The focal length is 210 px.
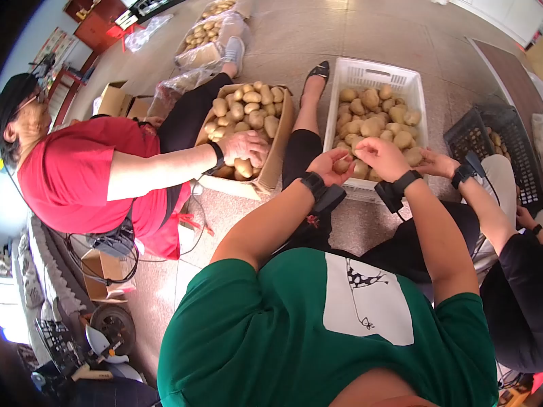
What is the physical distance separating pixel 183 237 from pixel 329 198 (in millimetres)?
809

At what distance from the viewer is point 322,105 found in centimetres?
84.5

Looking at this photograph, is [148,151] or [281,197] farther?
[148,151]

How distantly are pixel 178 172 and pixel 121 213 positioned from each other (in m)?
0.235

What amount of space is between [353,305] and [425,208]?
21.2cm

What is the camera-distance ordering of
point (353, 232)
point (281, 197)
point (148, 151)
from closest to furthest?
point (281, 197)
point (148, 151)
point (353, 232)

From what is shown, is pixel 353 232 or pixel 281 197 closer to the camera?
pixel 281 197

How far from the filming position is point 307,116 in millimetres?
727

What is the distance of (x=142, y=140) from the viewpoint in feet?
1.840

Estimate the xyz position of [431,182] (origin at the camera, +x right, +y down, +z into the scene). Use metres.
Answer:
(0.671, -0.085, 0.690)

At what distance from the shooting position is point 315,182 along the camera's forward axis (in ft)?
1.349

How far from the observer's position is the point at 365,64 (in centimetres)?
59.0

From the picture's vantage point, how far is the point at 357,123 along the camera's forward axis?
57.8 cm

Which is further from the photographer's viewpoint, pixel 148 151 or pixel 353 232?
pixel 353 232

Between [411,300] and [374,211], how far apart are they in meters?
0.582

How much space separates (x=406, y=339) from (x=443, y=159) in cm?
40.9

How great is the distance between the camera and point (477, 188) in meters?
0.283

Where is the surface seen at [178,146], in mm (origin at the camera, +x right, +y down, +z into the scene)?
(-333, -198, 669)

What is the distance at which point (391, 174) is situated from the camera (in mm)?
346

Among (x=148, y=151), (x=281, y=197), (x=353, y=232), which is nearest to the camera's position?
(x=281, y=197)

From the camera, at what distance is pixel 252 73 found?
104.4cm

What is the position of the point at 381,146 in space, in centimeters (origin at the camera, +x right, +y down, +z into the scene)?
(21.5, -11.3, 36.2)

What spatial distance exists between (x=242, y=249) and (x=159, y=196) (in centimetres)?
41.3
